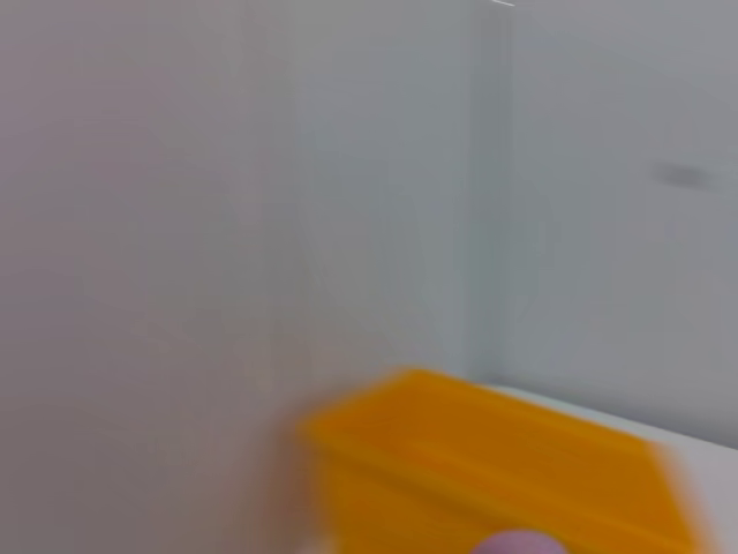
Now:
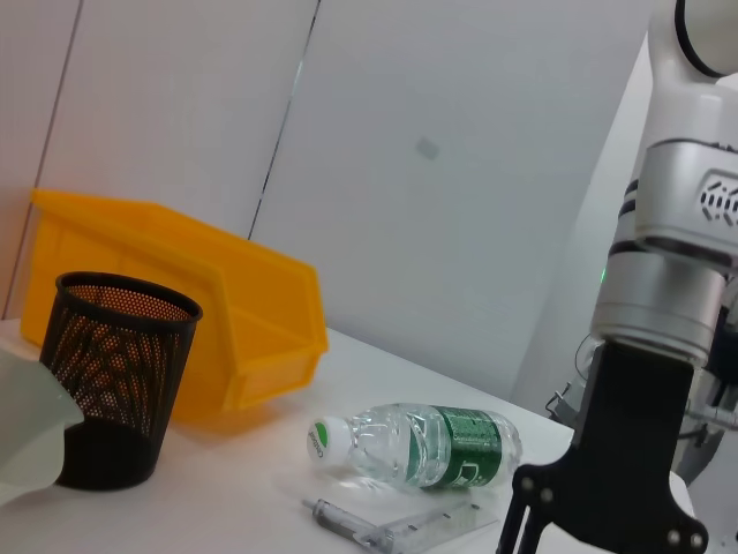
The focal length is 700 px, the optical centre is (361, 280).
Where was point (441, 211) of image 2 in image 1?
[556, 178]
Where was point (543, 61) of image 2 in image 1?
out of view
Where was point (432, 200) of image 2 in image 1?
[544, 166]
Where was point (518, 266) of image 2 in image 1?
[666, 224]
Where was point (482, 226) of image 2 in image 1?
[612, 186]
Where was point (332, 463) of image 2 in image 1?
out of view
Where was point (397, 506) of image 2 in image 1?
out of view
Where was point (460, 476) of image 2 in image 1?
out of view
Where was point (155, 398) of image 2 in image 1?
out of view
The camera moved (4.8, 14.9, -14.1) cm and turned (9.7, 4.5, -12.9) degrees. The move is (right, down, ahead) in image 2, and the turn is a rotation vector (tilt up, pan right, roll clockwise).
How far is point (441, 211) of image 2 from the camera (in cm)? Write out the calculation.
Same point in image 1: (556, 178)
Lens distortion: small
With the camera's turn undone = (556, 178) rotated by (-9.7, -4.5, 12.9) degrees = (502, 336)
Disparity in y = 336 - 211 = 125 px
Pixels from centre = 336 - 280 = 56 px
Depth = (focal length × move down - pixels from centre × move ahead) / disparity = (700 × 14.9 - 56 × (-14.1)) / 125 = (10430 - (-789.6)) / 125 = 11219.6 / 125 = 89.8 cm
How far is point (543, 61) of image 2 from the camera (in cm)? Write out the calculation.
Same point in image 1: out of view, so can't triangulate
Estimated depth ≈ 85.1 cm
